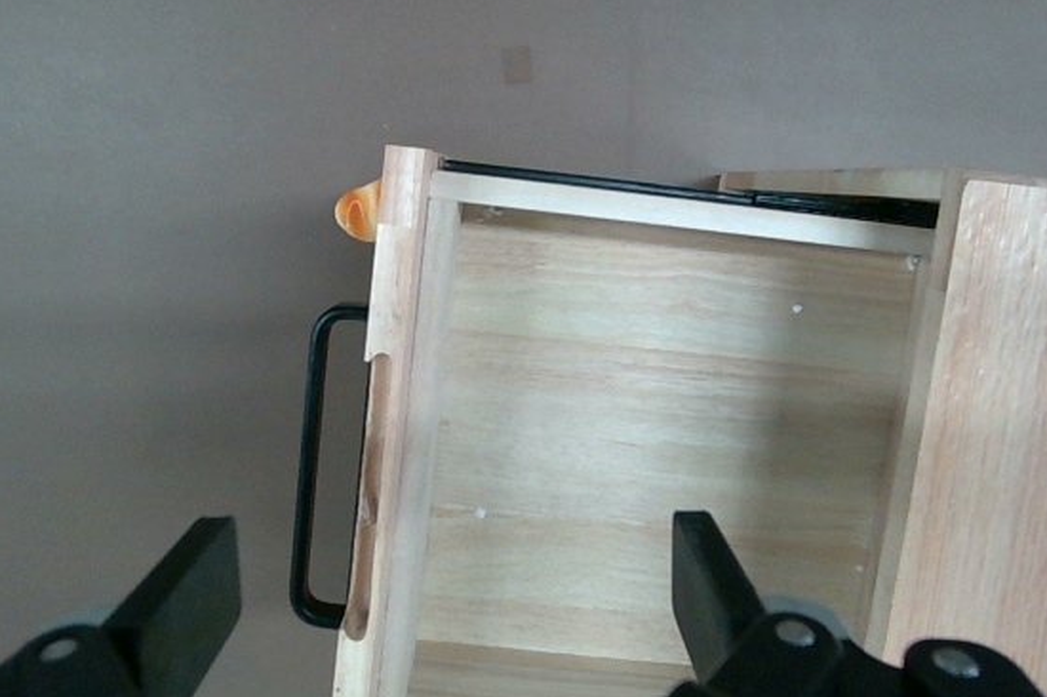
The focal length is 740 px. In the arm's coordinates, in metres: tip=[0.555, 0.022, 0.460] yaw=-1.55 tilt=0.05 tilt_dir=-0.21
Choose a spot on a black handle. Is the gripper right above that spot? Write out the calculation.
Black handle: at (322, 614)
Where the gripper would land: (475, 297)
Gap right in the image: about -0.080 m
Gap up in the image: about -0.156 m
Image right, in the arm's axes = (cos(yaw), sin(yaw)) = (cos(-1.55), sin(-1.55)) = (0.021, -1.000)
Image up, in the arm's axes = (-sin(yaw), cos(yaw)) = (1.000, 0.021)
Move = gap right * image right + gap up * image up = -0.080 * (0.021, -1.000) + (-0.156) * (1.000, 0.021) = (-0.158, 0.077) m
New position = tip + move = (0.555, 0.022) + (-0.158, 0.077) = (0.397, 0.099) m
Length of the move = sqrt((-0.158)^2 + 0.077^2) = 0.176 m
Lined up (within 0.02 m)? 0.176 >= 0.02, so no
